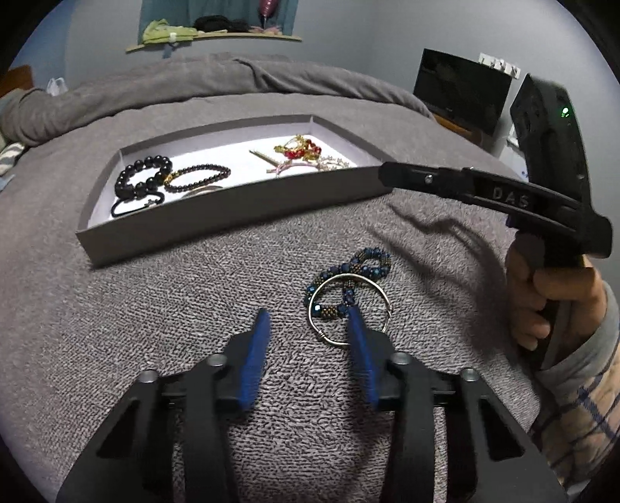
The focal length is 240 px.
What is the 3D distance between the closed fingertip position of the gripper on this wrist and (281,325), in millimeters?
17

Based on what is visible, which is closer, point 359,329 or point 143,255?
point 359,329

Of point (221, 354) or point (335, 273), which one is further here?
point (335, 273)

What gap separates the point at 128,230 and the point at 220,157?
172 mm

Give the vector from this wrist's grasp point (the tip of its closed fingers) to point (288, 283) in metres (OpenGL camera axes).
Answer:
(-0.013, 0.018, -0.012)

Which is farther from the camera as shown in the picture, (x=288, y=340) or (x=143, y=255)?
(x=143, y=255)

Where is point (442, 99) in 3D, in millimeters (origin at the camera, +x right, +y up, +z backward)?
(892, 1058, -1175)

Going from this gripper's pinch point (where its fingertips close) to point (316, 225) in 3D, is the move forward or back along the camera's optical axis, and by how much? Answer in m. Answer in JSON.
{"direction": "forward", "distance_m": 0.052}

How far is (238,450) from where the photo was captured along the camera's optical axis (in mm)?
74

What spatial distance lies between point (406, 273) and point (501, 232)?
7.36 inches

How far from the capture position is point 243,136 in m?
0.295

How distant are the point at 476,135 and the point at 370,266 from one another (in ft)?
5.186

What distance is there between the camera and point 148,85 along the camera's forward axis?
0.454 m

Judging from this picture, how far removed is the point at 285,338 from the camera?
0.385 ft

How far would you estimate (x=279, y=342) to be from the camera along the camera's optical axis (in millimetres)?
115

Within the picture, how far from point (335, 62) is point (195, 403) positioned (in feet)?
9.091

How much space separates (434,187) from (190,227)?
0.543 ft

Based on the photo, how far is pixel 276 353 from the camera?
0.110 m

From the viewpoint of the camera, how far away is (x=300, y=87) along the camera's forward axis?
630 mm

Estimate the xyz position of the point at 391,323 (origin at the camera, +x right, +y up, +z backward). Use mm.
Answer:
(46, -39, -127)

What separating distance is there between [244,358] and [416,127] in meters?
0.678

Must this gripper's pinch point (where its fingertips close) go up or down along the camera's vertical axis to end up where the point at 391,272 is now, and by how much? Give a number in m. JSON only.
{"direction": "up", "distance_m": 0.023}

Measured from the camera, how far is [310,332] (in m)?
0.122

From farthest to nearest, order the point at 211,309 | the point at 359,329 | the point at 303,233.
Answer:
the point at 303,233 > the point at 211,309 > the point at 359,329

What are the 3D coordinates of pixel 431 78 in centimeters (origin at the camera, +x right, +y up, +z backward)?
(85.3, 124.9, -116.7)

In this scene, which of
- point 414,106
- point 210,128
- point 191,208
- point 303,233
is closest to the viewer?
point 191,208

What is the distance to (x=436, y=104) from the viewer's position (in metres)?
1.235
